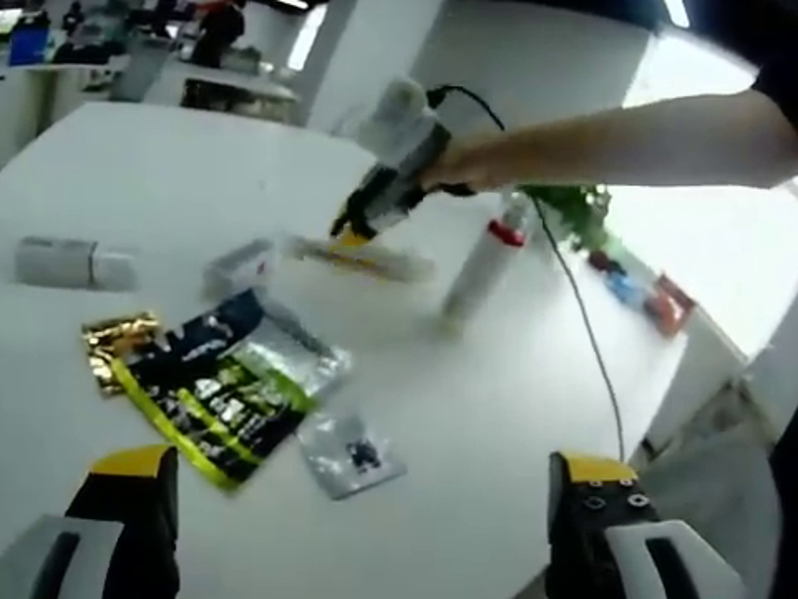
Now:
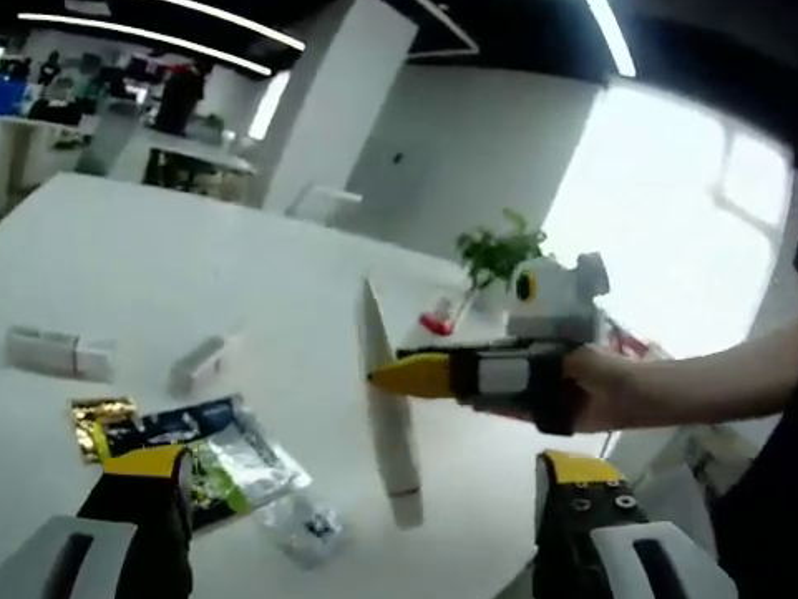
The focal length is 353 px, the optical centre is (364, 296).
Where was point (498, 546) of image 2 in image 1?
hidden
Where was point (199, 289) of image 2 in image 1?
[238, 197]
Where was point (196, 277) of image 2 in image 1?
[235, 186]
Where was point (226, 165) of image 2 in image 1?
[265, 92]
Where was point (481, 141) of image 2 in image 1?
[529, 76]
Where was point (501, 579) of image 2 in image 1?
hidden
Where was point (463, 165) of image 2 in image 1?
[511, 98]
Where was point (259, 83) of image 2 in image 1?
[296, 17]
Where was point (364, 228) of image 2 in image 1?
hidden
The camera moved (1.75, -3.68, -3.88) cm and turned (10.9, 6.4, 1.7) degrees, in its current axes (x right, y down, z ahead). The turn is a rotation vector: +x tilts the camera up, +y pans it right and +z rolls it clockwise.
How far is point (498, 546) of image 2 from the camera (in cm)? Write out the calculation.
In image 1: hidden, so can't triangulate
Estimated depth: about 27.0 cm
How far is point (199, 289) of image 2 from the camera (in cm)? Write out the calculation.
In image 1: (238, 197)
Lens distortion: too large to triangulate
Estimated depth: about 51.3 cm
